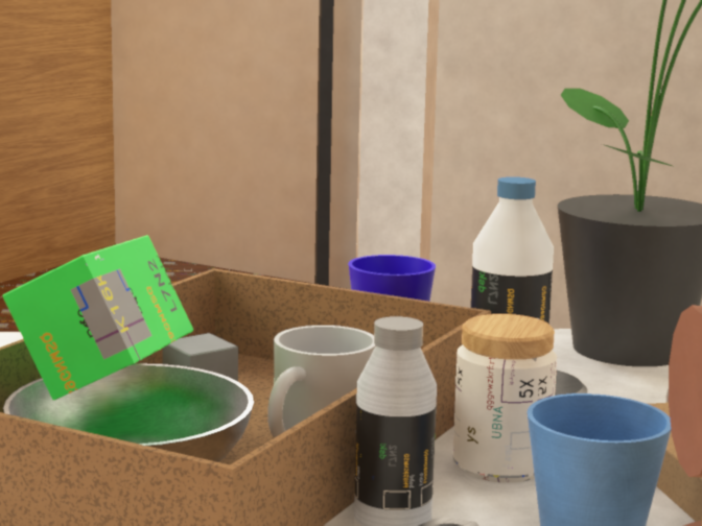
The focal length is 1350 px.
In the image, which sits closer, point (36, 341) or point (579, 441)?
point (579, 441)

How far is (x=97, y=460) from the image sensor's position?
780 millimetres

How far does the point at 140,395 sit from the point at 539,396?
28.8cm

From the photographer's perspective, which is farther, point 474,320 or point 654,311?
point 654,311

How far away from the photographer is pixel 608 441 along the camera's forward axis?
77.6cm

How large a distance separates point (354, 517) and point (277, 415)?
90 millimetres

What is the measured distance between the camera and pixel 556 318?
2.95m

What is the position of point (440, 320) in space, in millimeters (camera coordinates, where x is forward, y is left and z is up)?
(1082, -71, -46)

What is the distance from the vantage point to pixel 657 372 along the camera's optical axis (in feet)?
3.83

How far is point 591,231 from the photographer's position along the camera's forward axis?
115.2cm

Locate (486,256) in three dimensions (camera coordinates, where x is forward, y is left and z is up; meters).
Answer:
(1.065, -0.107, 0.005)

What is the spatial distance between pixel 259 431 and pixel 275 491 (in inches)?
8.43

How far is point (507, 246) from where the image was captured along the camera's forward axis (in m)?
1.06

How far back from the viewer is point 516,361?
2.943ft

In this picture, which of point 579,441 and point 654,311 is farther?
point 654,311

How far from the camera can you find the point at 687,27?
112.9 cm

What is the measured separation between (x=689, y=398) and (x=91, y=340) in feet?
1.25
